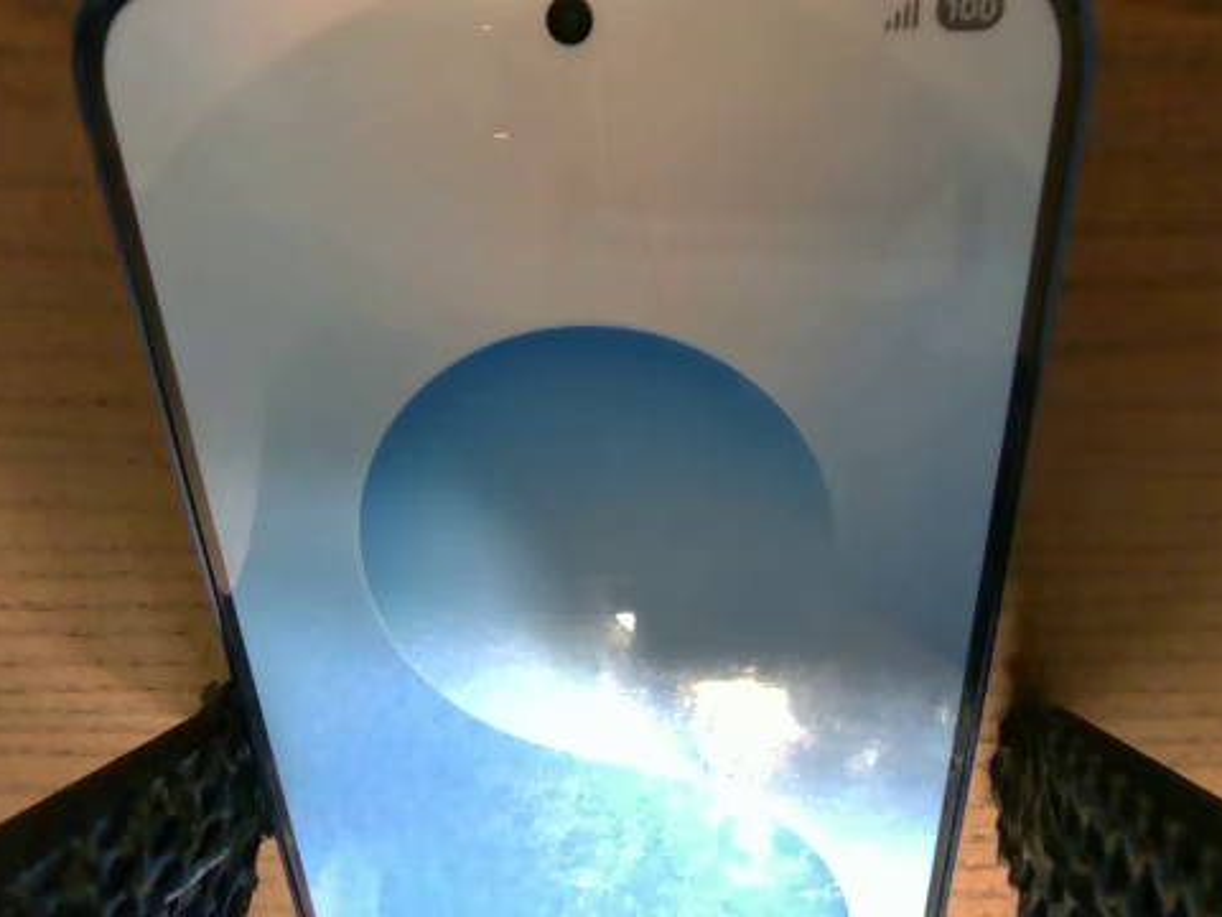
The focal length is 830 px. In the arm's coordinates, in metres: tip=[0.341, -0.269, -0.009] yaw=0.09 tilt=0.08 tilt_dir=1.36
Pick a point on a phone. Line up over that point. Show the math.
Phone: at (594, 263)
Where the gripper would land: (634, 753)
Gap right in the picture ~ -0.003 m
Gap up in the picture ~ 0.056 m
Picture right, in the arm's axes = (cos(yaw), sin(yaw)) = (cos(0.09), sin(0.09)) = (0.996, 0.090)
Picture up, in the arm's axes = (-sin(yaw), cos(yaw)) = (-0.090, 0.996)
Move = gap right * picture right + gap up * picture up = -0.003 * (0.996, 0.090) + 0.056 * (-0.090, 0.996) = (-0.008, 0.056) m
Goal = tip + move = (0.341, -0.269) + (-0.008, 0.056) = (0.333, -0.213) m
Length of the move = sqrt((-0.008)**2 + 0.056**2) = 0.057 m
Lined up already (within 0.02 m)? 0.057 >= 0.02, so no
